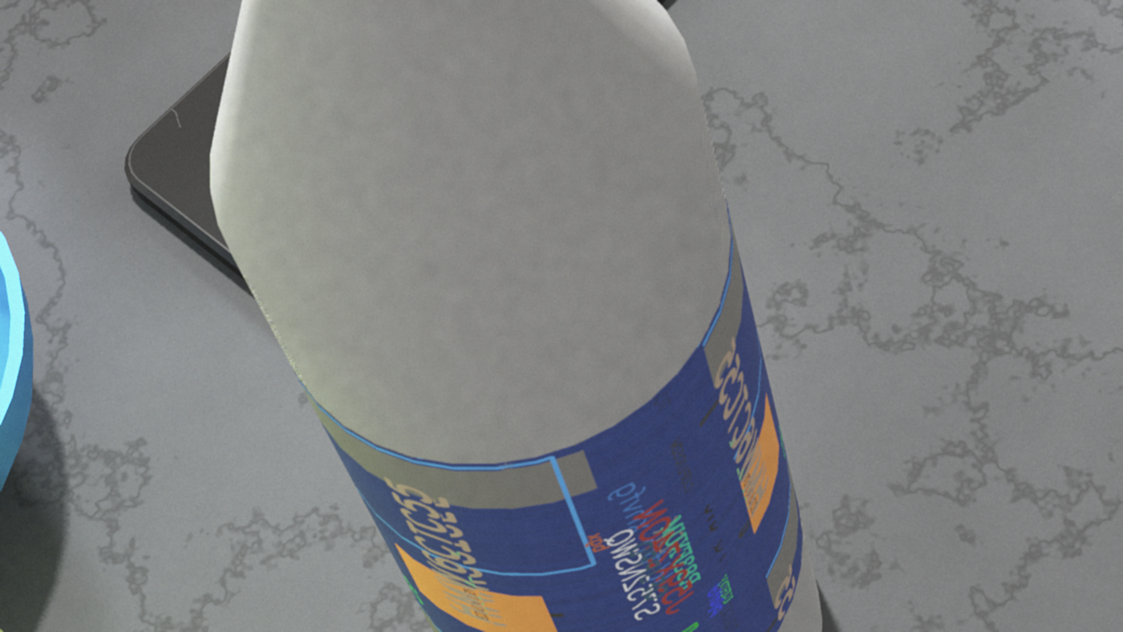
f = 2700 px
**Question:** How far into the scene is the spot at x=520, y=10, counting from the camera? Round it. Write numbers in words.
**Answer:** Thirty-seven centimetres.

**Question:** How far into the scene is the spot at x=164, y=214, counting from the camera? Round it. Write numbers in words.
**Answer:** Sixty-four centimetres.

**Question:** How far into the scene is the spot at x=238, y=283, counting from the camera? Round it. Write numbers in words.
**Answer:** Sixty-three centimetres.

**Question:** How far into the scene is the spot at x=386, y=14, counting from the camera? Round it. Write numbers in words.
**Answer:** Thirty-six centimetres.

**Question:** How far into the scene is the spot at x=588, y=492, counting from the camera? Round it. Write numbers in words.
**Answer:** Forty-three centimetres.

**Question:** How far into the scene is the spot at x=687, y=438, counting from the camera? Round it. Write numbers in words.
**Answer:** Forty-four centimetres.

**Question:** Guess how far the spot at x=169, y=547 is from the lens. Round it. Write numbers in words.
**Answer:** Sixty centimetres.

